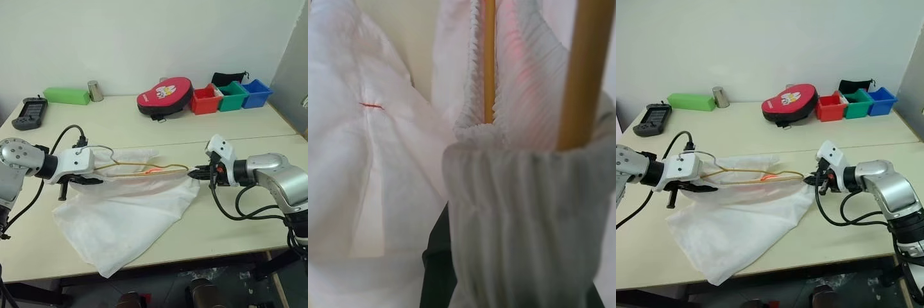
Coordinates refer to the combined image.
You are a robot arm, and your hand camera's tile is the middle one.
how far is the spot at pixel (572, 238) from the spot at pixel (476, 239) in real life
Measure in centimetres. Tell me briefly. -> distance from the spot at pixel (476, 239) to the spot at pixel (572, 238) is roughly 2.6 cm
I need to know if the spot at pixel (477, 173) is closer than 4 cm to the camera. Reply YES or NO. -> NO
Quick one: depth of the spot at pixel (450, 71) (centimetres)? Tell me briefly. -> The spot at pixel (450, 71) appears at a camera distance of 18.8 cm.
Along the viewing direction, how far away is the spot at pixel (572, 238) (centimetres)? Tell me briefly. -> From the viewpoint of this photo, the spot at pixel (572, 238) is 6.7 cm away.
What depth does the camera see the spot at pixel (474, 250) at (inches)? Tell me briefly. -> The spot at pixel (474, 250) lies at roughly 2.5 in from the camera.
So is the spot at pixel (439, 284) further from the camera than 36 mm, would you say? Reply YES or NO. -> YES
